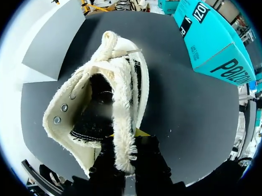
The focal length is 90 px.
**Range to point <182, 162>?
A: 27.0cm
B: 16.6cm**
B

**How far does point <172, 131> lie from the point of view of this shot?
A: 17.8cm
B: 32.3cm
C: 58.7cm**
A

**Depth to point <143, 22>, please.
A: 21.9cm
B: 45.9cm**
A

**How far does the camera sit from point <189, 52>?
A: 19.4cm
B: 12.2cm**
A

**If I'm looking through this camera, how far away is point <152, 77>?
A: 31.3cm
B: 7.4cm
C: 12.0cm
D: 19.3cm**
D

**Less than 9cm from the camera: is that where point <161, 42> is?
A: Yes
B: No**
B

